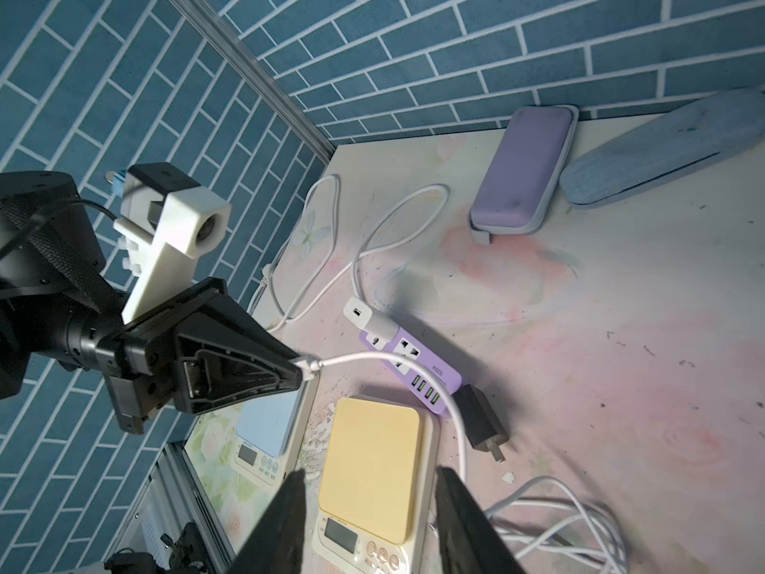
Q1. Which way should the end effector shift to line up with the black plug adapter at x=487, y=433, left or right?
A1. right

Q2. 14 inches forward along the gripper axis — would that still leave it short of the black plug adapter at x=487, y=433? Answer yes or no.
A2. no

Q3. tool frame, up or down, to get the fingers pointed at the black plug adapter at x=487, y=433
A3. down

